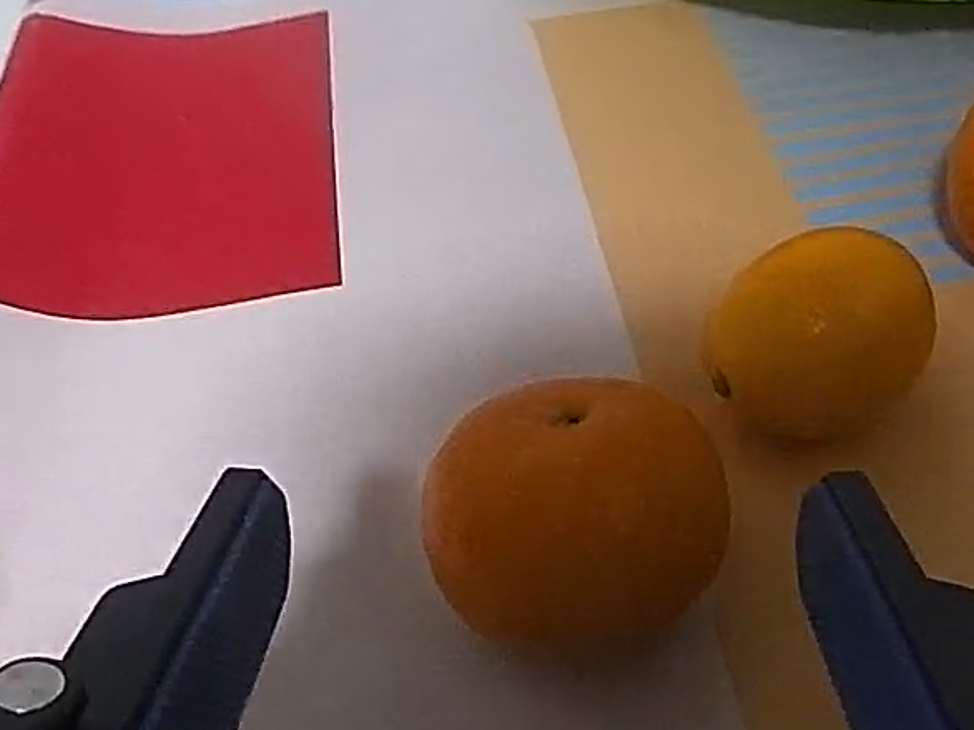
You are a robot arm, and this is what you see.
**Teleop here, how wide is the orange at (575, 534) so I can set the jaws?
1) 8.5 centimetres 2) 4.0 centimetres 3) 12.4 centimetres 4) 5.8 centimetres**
2) 4.0 centimetres

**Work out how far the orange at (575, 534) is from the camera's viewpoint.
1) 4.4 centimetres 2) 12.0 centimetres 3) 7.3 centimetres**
2) 12.0 centimetres

